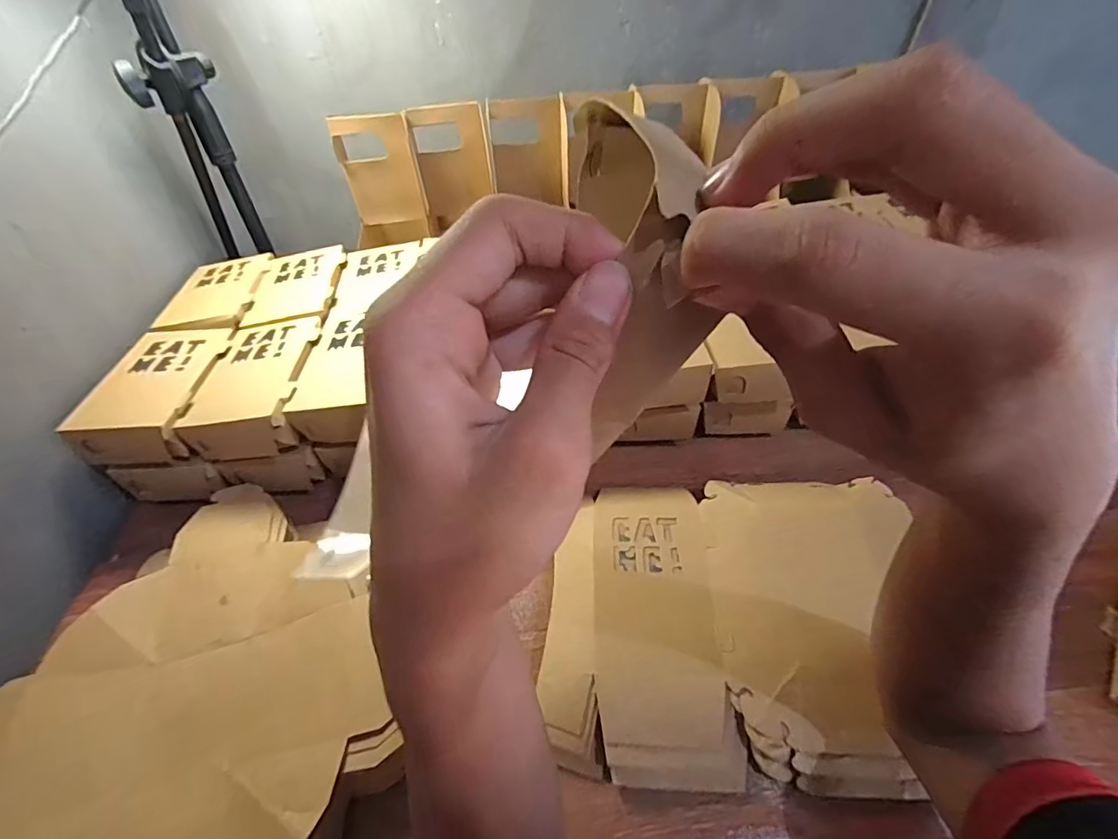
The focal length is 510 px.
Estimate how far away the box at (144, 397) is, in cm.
48.6
